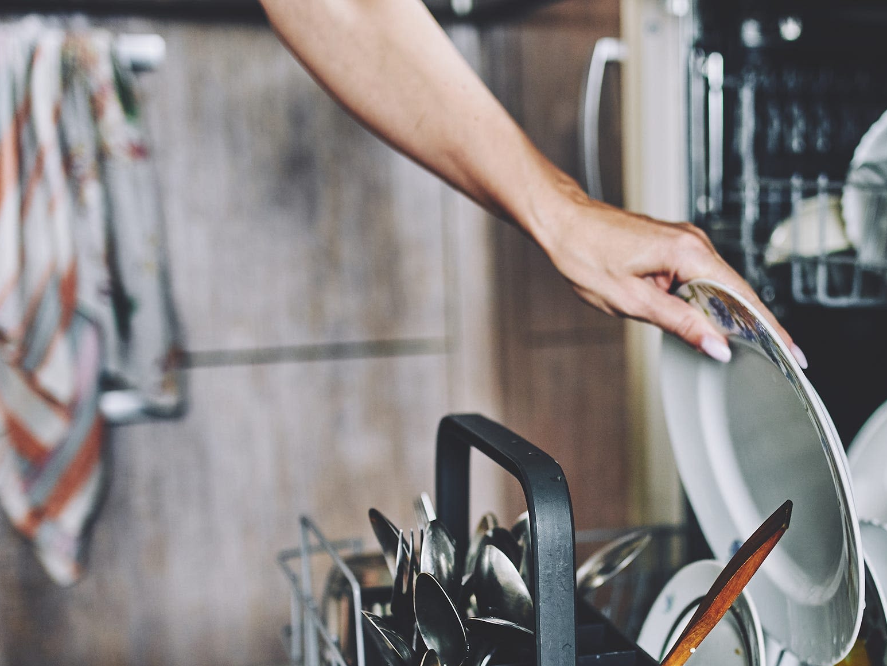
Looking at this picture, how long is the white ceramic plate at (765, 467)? 9.7 inches.
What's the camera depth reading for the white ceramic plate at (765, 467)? 45.7 inches.
